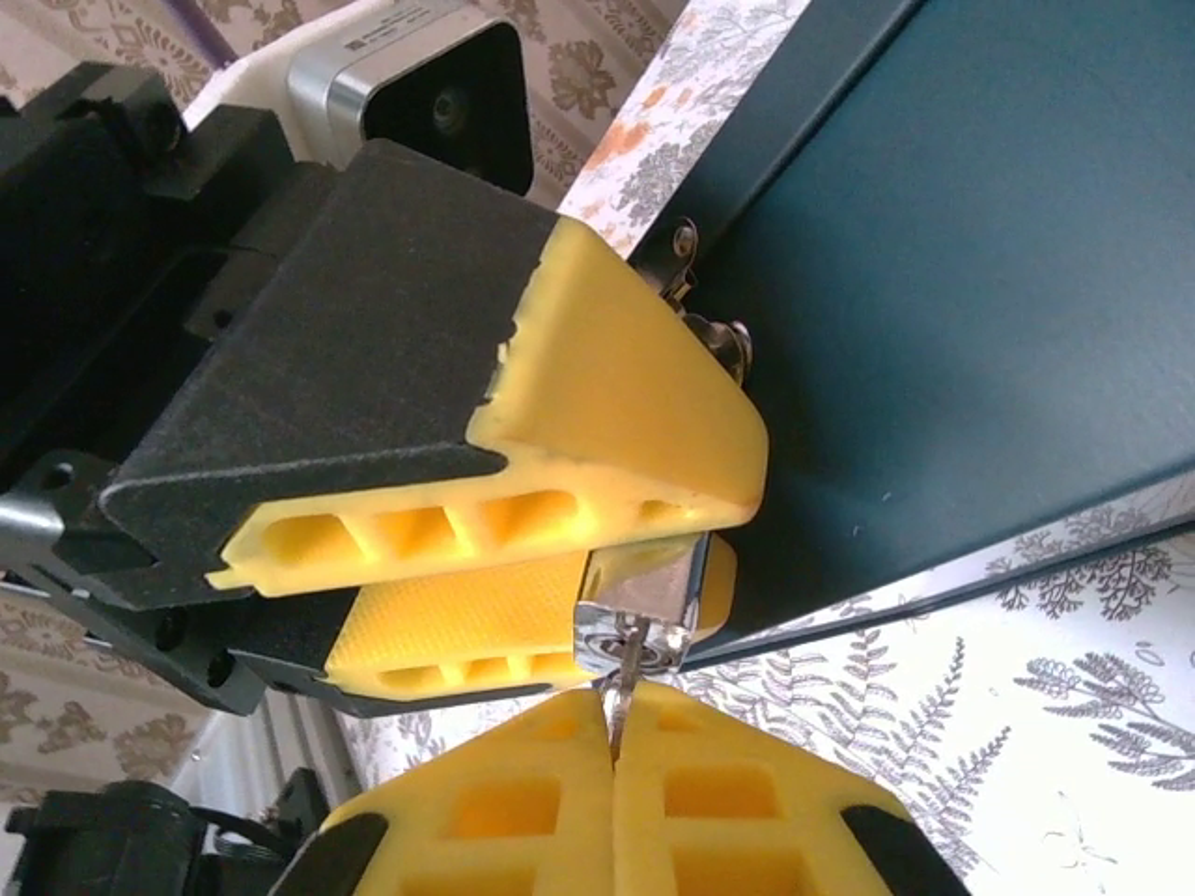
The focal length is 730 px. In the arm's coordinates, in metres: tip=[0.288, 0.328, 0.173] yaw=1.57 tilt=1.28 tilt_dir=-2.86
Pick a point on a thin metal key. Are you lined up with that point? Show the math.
Thin metal key: pixel (620, 695)
Spot straight below the gripper: (1052, 894)
Offset right in the picture ≈ 0.006 m (measured in the arm's xy plane; from this camera angle, the point appears left of the landing spot)
Offset up in the picture ≈ 0.001 m
Picture right, in the arm's axes = (cos(yaw), sin(yaw)) = (cos(1.57), sin(1.57)) = (0.001, 1.000)
Picture up, in the arm's axes = (-sin(yaw), cos(yaw)) = (-1.000, 0.001)
Move = offset right × picture right + offset up × picture up = 0.006 × (0.001, 1.000) + 0.001 × (-1.000, 0.001) = (-0.001, 0.006) m
New position = tip + move = (0.288, 0.328) + (-0.001, 0.006) = (0.287, 0.334) m
Distance to move = √((-0.001)² + 0.006²) = 0.006 m
Lined up (within 0.02 m)? 0.006 < 0.02, so yes
